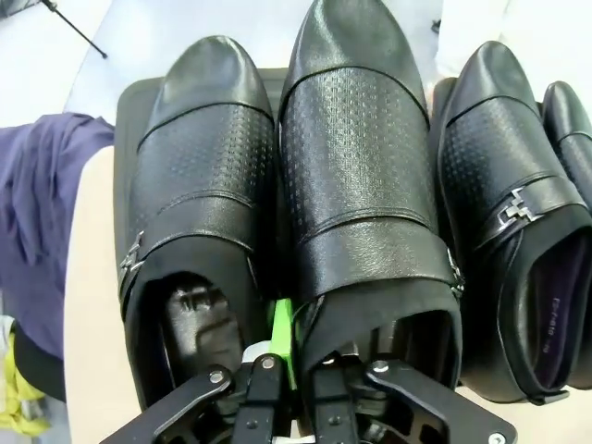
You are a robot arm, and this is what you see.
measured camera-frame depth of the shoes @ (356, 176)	4.7 inches
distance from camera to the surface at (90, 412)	9.9 inches
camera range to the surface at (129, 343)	4.8 inches
